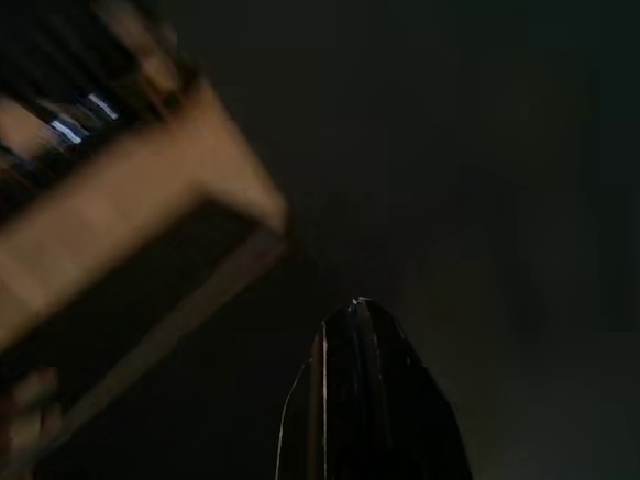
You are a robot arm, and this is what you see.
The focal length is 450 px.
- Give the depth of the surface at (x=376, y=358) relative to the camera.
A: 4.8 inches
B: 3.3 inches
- B
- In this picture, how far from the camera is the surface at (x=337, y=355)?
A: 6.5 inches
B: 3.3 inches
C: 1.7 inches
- B
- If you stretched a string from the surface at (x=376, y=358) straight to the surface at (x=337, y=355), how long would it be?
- 0.3 inches.
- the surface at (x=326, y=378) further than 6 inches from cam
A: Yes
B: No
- B
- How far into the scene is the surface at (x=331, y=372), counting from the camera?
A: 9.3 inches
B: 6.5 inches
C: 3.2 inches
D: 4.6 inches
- C
